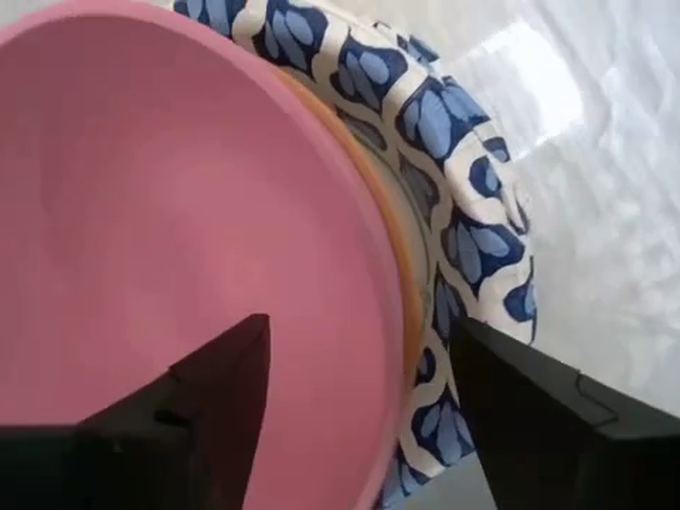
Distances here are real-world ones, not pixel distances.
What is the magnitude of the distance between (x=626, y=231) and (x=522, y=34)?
94mm

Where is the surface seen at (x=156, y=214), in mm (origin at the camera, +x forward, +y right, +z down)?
(180, -74, -16)

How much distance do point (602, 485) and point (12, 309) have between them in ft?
0.64

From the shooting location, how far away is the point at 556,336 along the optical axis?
20.7 centimetres

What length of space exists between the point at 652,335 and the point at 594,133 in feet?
0.29

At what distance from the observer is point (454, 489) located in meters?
0.22

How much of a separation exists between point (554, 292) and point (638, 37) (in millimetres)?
108

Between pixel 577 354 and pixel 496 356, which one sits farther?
pixel 577 354

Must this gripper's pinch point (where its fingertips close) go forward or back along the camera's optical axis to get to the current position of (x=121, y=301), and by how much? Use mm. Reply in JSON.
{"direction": "forward", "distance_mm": 78}

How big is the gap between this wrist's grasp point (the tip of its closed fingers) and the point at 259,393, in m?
0.03

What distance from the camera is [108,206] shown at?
177mm

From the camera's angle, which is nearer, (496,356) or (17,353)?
(496,356)

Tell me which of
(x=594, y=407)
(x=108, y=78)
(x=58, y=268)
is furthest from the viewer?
(x=58, y=268)

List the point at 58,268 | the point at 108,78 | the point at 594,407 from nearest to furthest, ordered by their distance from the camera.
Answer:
the point at 594,407, the point at 108,78, the point at 58,268

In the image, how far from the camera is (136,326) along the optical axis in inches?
7.43

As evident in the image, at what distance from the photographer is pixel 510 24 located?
0.20m

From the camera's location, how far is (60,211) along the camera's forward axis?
17.4 centimetres

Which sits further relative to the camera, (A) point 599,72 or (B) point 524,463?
(A) point 599,72

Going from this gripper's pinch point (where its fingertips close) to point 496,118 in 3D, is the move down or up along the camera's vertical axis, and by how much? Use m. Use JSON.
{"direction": "up", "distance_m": 0.079}

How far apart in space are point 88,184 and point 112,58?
0.06 meters

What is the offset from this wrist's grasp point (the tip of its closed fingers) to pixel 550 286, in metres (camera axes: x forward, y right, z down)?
(0.096, 0.087, -0.005)

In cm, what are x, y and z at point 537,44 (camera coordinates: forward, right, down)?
(19.7, 8.3, -8.9)

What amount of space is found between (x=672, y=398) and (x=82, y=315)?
0.819 ft

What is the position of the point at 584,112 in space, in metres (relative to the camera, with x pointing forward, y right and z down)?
(0.195, 0.102, -0.059)

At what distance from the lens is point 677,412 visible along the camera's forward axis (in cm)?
19.8

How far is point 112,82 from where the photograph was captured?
0.14 meters

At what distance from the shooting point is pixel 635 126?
0.19m
